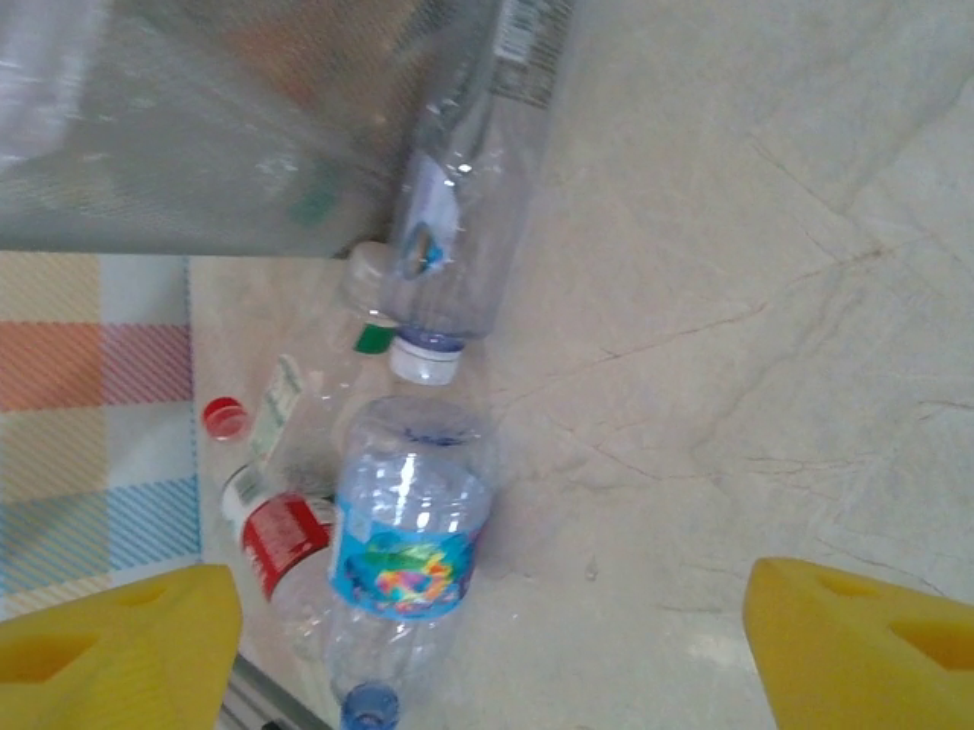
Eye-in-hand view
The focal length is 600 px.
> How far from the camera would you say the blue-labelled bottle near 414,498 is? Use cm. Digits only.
24.8
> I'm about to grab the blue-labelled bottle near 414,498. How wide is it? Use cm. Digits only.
6.3
